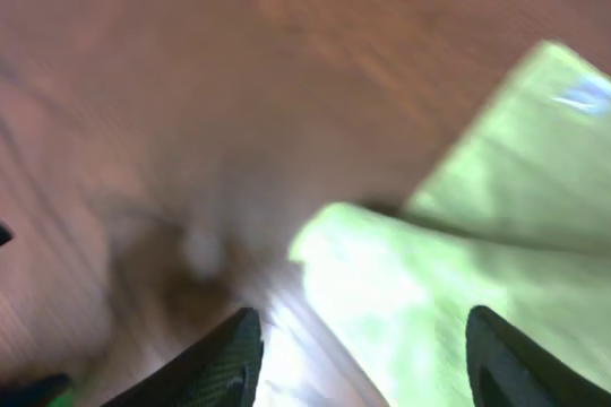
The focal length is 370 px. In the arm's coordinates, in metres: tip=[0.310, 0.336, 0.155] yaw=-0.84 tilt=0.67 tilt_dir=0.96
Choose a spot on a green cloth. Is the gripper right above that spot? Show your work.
Green cloth: at (559, 225)
Where the gripper would land: (399, 304)
Error right in the image ≈ 0.108 m
Error up in the image ≈ 0.053 m
Image right, in the arm's axes = (cos(yaw), sin(yaw)) = (cos(-0.84), sin(-0.84)) = (0.667, -0.745)
Image up, in the arm's axes = (-sin(yaw), cos(yaw)) = (0.745, 0.667)
Move = error right × image right + error up × image up = 0.108 × (0.667, -0.745) + 0.053 × (0.745, 0.667) = (0.112, -0.045) m
New position = tip + move = (0.310, 0.336) + (0.112, -0.045) = (0.422, 0.291) m
Length of the move = √(0.112² + (-0.045)²) = 0.121 m
Lined up (within 0.02 m)? 0.121 ≥ 0.02, so no
